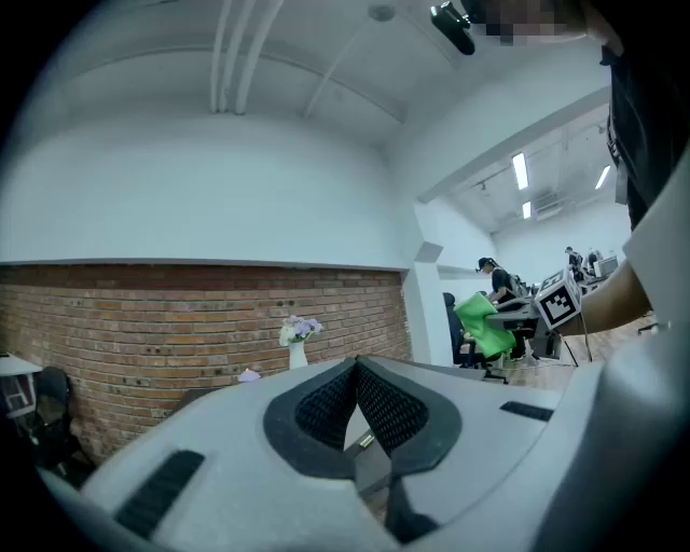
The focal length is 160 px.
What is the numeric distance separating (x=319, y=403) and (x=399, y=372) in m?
0.05

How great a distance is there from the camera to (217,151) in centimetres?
76.7

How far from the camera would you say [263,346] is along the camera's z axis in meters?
0.83

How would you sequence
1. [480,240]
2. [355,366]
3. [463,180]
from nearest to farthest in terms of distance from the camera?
[355,366], [463,180], [480,240]

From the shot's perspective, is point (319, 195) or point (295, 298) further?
point (319, 195)

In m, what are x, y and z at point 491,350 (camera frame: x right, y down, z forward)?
(0.312, 0.165, 0.277)

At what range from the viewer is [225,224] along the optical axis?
74.6cm

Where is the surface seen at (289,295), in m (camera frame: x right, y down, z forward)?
(-0.380, 0.122, 0.986)

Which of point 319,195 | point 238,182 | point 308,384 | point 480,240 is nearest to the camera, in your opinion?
point 308,384

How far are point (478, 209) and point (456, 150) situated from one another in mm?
3001

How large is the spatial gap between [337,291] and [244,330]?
660 mm

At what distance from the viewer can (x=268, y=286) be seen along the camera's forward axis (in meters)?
0.93

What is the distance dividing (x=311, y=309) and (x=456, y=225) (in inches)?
112.53

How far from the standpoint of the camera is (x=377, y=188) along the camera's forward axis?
1.56 meters

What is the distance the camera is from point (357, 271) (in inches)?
51.88

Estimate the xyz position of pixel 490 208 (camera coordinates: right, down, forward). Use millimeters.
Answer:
(3430, -1674, 3117)

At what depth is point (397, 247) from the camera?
146.0 centimetres

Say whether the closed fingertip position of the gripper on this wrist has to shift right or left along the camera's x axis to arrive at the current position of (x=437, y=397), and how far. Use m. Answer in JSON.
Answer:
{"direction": "right", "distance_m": 0.030}

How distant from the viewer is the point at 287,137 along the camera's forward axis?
3.627 feet

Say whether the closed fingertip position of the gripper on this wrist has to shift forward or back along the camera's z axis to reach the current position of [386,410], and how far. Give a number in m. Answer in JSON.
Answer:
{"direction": "back", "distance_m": 0.038}

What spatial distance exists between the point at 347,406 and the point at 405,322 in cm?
152.5

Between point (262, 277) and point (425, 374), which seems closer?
point (425, 374)

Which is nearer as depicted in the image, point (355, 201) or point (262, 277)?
point (262, 277)

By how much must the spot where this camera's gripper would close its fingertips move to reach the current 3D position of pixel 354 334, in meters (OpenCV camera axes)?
(0.021, 0.372, 1.045)

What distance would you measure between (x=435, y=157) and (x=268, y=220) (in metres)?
1.60

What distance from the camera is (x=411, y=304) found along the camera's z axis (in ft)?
4.82

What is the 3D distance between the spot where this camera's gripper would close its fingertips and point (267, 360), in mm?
952
